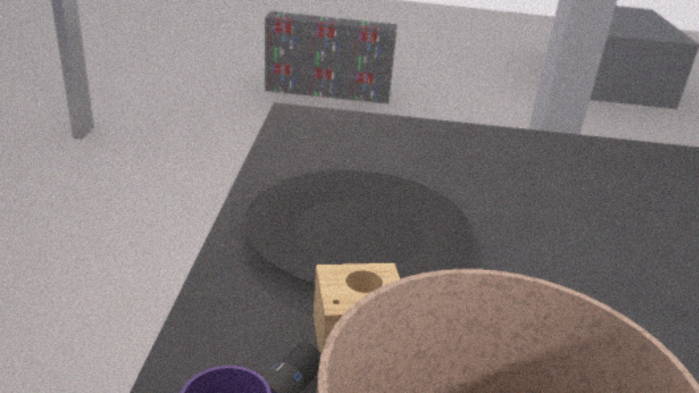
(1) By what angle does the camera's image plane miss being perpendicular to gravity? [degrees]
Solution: 61 degrees.
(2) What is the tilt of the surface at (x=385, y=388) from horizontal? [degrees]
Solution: 88 degrees.
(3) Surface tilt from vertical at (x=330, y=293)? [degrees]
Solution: 89 degrees.
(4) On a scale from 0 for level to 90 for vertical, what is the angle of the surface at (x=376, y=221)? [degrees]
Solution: 0 degrees.
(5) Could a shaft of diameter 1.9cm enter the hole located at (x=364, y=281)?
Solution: Yes.
